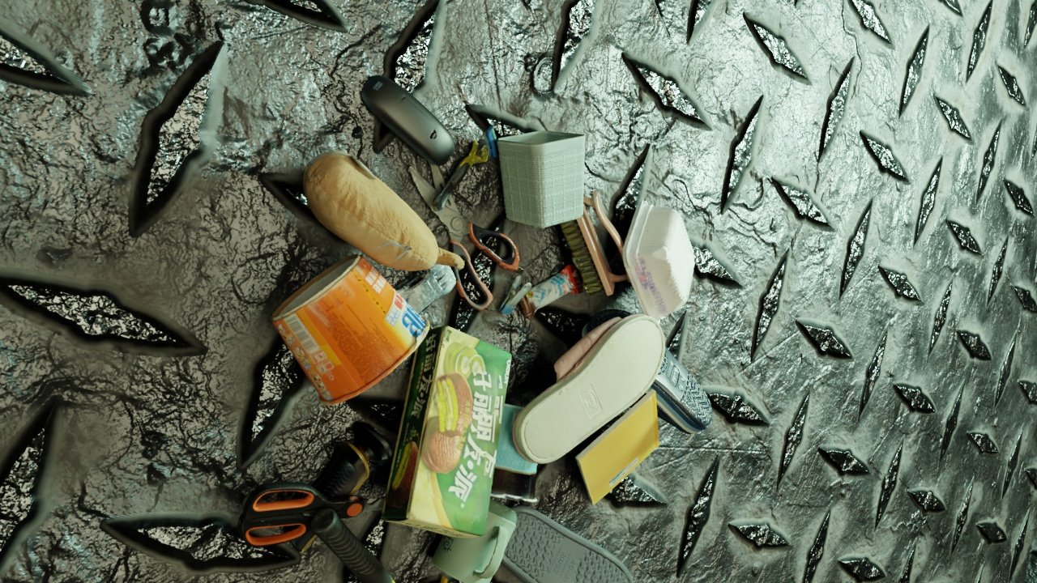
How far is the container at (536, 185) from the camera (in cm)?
98.1
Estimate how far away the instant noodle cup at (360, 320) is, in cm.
82.7
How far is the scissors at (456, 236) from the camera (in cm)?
97.2
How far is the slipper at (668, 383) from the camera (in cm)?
112.9
